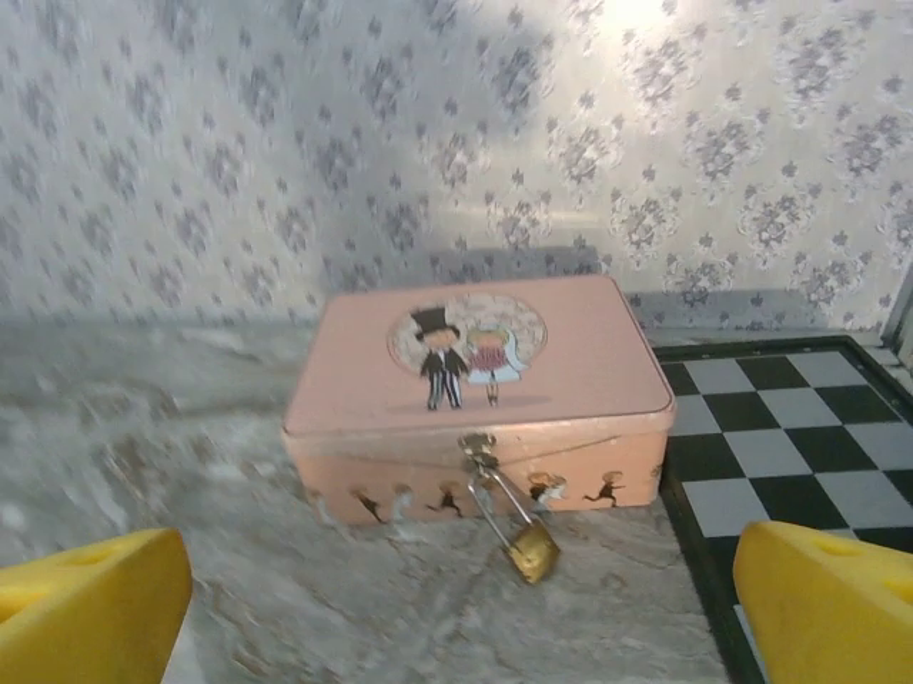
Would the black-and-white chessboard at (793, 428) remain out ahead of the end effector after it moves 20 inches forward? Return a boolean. False
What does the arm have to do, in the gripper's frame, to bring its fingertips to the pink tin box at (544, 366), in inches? In the gripper's frame, the offset from the fingertips to the pink tin box at (544, 366) is 2.3 inches to the right, 4.0 inches down and 10.3 inches forward.
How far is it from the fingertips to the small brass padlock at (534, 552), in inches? Something like 10.3 inches.
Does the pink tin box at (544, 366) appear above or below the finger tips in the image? In the image, the pink tin box at (544, 366) is above the finger tips.
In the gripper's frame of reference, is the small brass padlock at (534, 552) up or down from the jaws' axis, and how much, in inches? In the gripper's frame, the vertical correction needed to align with the small brass padlock at (534, 552) is 7.3 inches down.
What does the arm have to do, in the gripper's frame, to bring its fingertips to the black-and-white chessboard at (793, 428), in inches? Go 8.8 inches to the right, 5.4 inches down and 9.4 inches forward.
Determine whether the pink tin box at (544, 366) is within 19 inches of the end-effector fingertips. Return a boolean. True
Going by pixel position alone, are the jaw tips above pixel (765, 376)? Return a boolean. False.
